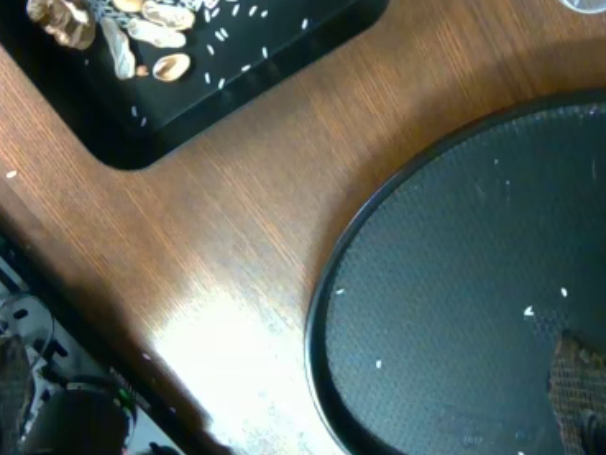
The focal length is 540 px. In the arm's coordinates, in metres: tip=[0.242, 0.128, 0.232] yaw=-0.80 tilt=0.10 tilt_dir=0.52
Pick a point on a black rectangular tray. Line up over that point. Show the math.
Black rectangular tray: pixel (132, 117)
Spot straight below the gripper: (287, 86)
Offset right in the picture ≈ -0.095 m
Offset up in the picture ≈ -0.019 m
Picture right, in the arm's axes = (cos(yaw), sin(yaw)) = (cos(-0.80), sin(-0.80)) = (0.697, -0.717)
Picture up, in the arm's axes = (-sin(yaw), cos(yaw)) = (0.717, 0.697)
Move = offset right * picture right + offset up * picture up = -0.095 * (0.697, -0.717) + (-0.019) * (0.717, 0.697) = (-0.080, 0.055) m
New position = tip + move = (0.242, 0.128) + (-0.080, 0.055) = (0.162, 0.183) m
Distance to move = sqrt((-0.080)^2 + 0.055^2) = 0.097 m
Lined up to begin with (within 0.02 m)? 0.097 >= 0.02, so no
